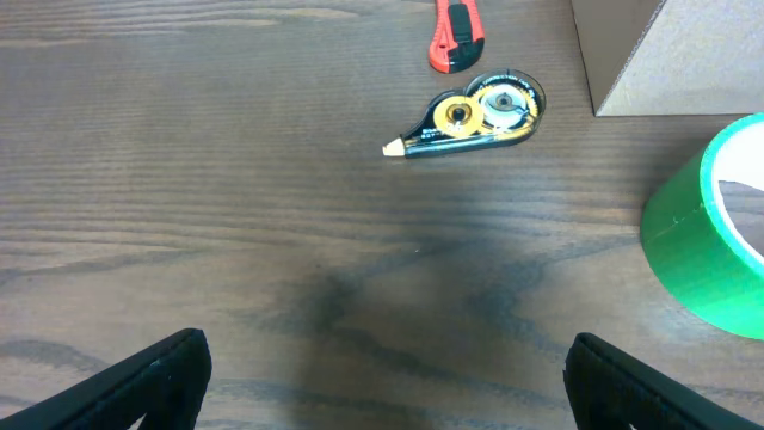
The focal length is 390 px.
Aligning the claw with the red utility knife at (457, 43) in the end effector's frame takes 5.1cm to the right and 6.1cm up.
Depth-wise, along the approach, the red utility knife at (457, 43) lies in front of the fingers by 21.9cm.
